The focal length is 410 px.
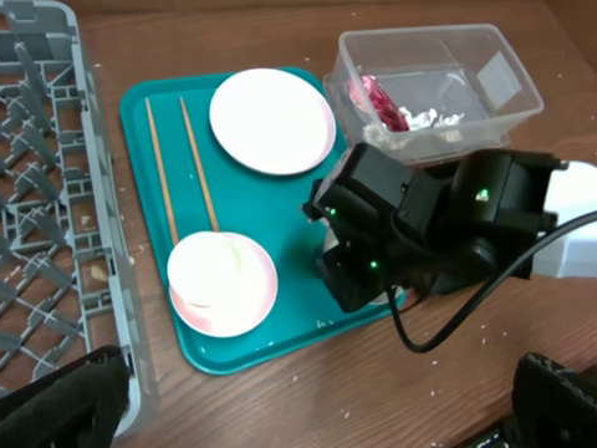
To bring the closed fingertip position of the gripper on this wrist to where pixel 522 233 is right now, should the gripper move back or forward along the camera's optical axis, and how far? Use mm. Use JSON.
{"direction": "forward", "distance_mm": 144}

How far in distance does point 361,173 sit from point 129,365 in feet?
0.862

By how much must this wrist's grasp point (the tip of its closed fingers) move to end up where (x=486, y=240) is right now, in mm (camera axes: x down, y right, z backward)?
(-23, 119, -162)

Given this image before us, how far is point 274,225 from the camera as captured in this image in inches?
21.80

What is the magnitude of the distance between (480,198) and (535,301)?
447 millimetres

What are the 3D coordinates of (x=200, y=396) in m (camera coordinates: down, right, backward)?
(0.193, -0.109, -0.457)

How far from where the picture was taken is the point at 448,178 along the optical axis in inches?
13.11

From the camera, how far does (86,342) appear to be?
0.437 metres

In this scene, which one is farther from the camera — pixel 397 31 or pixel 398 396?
pixel 397 31

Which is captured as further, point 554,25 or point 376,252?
point 554,25

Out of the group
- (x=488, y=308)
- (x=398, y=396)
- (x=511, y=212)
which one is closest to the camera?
(x=511, y=212)

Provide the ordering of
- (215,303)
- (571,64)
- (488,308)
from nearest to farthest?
(215,303) < (488,308) < (571,64)

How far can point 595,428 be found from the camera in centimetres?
6.5

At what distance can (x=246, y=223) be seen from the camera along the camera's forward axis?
547 mm

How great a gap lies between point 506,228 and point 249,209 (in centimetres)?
36.8

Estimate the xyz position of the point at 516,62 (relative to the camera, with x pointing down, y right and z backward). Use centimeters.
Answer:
(-27.0, 36.5, -65.3)

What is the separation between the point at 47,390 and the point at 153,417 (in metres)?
0.419

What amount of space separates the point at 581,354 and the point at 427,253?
0.475m

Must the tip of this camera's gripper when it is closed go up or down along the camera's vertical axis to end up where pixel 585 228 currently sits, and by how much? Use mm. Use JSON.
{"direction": "up", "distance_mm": 31}

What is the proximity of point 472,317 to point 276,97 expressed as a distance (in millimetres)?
442

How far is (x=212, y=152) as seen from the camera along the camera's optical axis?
575mm

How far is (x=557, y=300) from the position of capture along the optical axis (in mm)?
616

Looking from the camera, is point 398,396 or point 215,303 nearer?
point 215,303

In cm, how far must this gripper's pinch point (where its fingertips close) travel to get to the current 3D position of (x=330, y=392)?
43.1

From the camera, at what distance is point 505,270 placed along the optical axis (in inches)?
10.02

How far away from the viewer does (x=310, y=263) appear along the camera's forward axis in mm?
545

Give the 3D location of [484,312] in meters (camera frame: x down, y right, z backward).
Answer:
(0.131, 0.273, -0.577)
